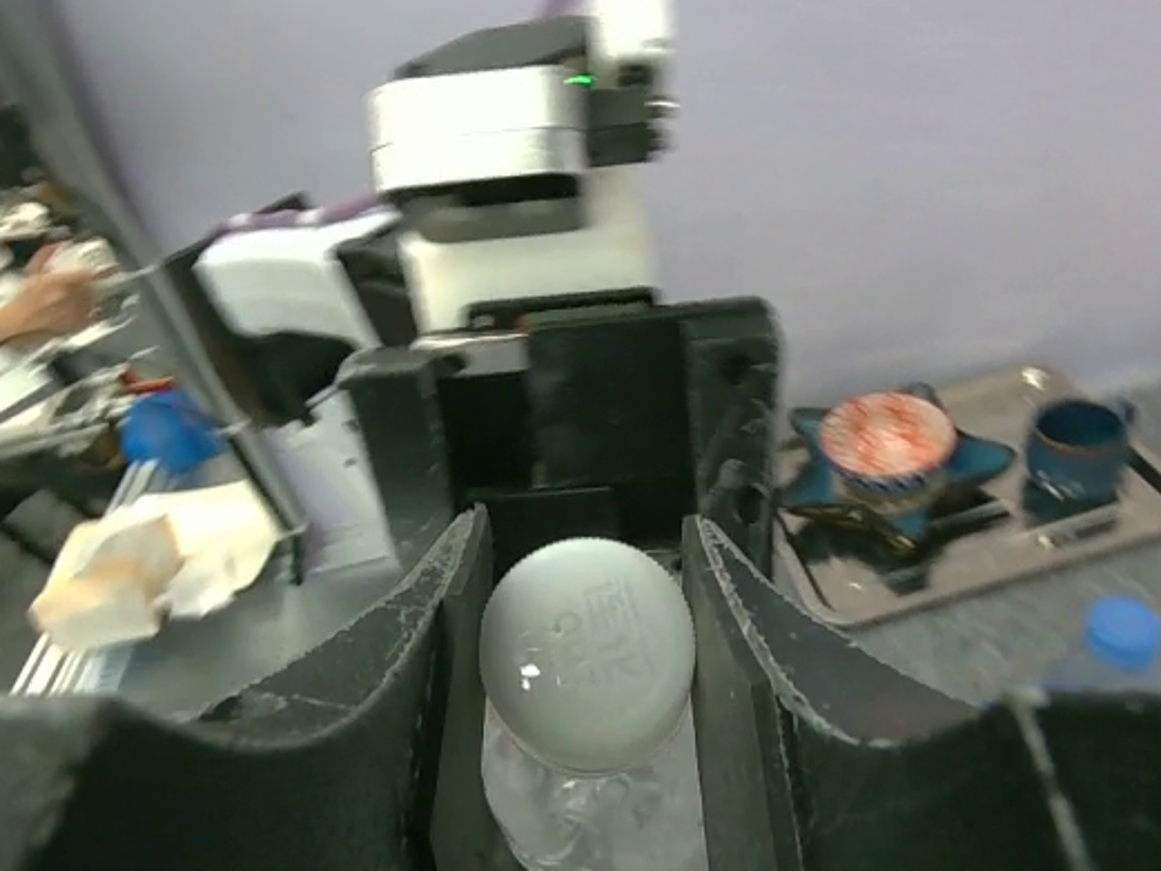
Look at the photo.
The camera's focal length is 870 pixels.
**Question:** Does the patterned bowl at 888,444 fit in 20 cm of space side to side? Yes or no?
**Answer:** Yes

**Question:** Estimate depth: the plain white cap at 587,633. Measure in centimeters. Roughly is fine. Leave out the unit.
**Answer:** 14

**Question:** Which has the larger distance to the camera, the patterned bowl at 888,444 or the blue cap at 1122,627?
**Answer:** patterned bowl

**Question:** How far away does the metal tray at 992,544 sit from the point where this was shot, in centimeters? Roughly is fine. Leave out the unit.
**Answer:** 75

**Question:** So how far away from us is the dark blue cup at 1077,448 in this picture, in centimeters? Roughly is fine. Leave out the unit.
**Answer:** 73

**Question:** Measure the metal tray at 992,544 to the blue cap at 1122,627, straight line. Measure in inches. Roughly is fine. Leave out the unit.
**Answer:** 14

